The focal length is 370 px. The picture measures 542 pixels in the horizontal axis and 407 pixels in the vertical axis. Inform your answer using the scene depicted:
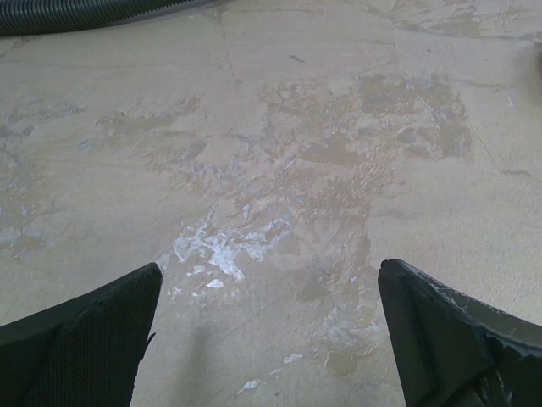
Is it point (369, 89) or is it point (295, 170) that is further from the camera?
point (369, 89)

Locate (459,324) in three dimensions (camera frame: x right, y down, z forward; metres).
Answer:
(0.047, 0.030, 0.088)

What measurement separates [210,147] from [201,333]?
0.12m

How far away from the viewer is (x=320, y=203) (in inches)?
8.47

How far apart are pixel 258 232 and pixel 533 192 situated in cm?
16.8

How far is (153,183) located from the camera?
23.0 centimetres

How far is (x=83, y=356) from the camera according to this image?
0.313 feet

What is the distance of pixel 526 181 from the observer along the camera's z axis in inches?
8.41

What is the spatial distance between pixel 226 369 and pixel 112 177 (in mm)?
138

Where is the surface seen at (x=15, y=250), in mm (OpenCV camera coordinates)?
(-143, 26, 212)

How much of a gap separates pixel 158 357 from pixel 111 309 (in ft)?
0.26

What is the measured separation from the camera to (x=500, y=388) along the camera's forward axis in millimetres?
70

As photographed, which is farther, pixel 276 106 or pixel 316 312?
pixel 276 106

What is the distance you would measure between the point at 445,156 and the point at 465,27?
0.14 metres

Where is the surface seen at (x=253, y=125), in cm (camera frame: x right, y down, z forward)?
(-1.1, -5.3, 25.0)

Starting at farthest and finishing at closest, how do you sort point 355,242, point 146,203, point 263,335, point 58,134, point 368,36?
point 368,36 > point 58,134 > point 146,203 > point 355,242 > point 263,335

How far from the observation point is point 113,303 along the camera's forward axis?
111 mm

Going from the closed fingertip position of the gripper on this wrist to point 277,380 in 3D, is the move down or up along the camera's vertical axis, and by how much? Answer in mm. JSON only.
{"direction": "down", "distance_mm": 55}

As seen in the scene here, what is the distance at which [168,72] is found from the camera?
28.3cm

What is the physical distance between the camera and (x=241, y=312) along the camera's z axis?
185 millimetres

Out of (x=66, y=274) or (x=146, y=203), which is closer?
(x=66, y=274)

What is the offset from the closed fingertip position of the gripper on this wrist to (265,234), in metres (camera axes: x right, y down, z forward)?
(-0.005, -0.009, 0.059)

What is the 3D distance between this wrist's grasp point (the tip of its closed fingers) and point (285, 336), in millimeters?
48

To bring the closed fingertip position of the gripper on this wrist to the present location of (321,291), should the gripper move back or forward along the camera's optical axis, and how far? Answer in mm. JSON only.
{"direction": "forward", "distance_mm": 40}

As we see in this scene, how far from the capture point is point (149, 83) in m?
0.28

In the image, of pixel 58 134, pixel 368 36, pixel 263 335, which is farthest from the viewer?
pixel 368 36

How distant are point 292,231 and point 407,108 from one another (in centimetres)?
12.6
